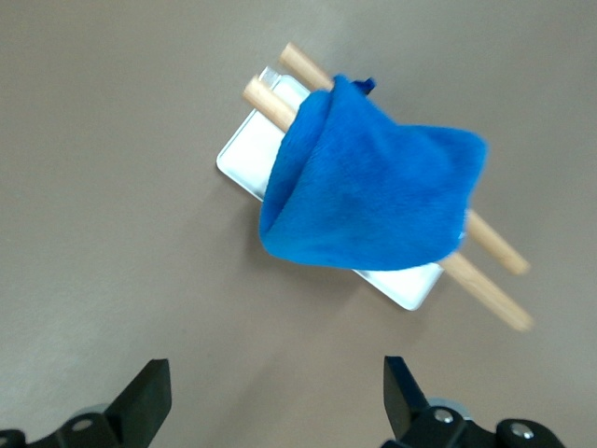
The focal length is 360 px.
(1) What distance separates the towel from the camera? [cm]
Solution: It's about 20.2cm away.
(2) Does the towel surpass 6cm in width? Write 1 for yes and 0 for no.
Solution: 1
